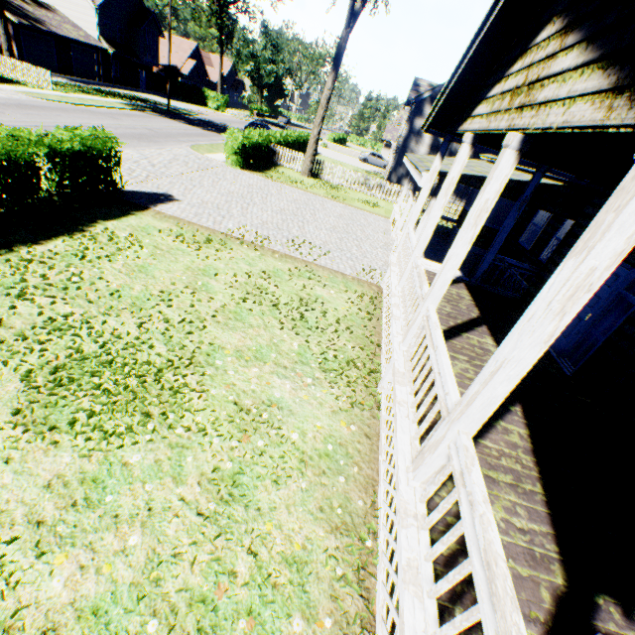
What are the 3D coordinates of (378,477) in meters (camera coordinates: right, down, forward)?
(0.89, 2.34, 4.63)

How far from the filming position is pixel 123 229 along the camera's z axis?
8820 mm

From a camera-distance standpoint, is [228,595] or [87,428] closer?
[228,595]

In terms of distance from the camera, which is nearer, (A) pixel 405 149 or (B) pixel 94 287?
(B) pixel 94 287

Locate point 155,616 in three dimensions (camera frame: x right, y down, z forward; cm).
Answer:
(-147, 271, 287)

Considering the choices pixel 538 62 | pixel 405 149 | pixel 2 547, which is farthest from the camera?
pixel 405 149

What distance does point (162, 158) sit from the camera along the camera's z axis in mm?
16078

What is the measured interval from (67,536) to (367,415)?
417 centimetres

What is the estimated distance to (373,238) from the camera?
14.7 metres

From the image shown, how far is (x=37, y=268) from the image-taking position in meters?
6.45

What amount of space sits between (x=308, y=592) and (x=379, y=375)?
151 inches

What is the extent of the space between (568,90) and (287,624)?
18.6 feet

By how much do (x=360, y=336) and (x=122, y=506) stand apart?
17.8 ft

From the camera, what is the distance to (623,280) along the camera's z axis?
618 cm

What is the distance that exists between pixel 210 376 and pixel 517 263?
29.5 feet

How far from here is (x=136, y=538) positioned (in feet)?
10.7

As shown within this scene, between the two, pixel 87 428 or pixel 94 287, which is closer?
pixel 87 428

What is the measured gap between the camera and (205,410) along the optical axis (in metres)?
4.78

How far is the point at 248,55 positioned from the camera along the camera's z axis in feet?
199

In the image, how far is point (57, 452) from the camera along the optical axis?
3.76 m

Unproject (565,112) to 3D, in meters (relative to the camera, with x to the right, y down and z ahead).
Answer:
(2.21, -1.83, 2.83)

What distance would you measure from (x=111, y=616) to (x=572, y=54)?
6.70 metres

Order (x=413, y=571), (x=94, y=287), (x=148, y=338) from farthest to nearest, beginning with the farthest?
(x=94, y=287), (x=148, y=338), (x=413, y=571)
